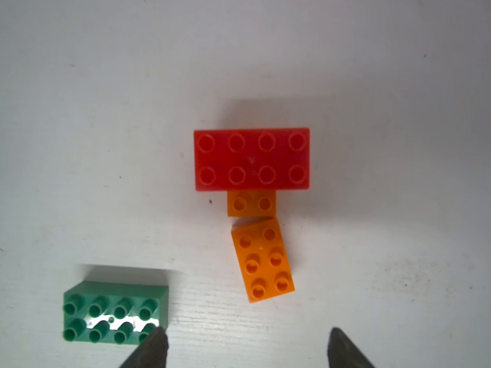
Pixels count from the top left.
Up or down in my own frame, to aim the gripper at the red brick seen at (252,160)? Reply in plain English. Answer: To aim directly at the red brick seen at (252,160), the end effector must shift, in its own frame, up.
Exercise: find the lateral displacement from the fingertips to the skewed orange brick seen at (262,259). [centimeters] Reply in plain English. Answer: The lateral offset of the skewed orange brick seen at (262,259) from the gripper fingertips is 1.2 centimeters to the right.
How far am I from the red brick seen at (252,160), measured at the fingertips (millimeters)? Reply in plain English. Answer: The separation between the fingertips and the red brick seen at (252,160) measures 84 millimeters.
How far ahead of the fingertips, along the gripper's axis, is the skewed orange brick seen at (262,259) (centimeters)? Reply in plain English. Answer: Measured along the approach axis, the fingertips are short of the skewed orange brick seen at (262,259) by 6.1 centimeters.
